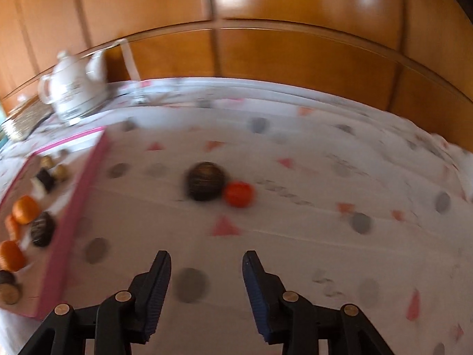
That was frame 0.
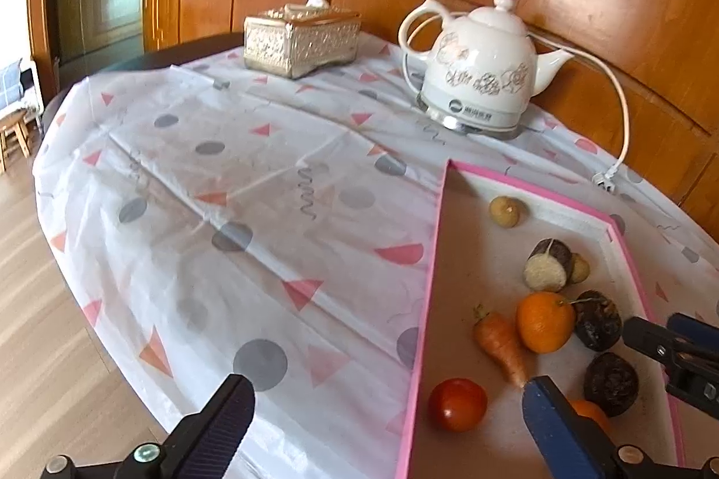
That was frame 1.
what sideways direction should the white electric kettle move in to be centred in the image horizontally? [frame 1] left
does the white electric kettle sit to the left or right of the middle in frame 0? left
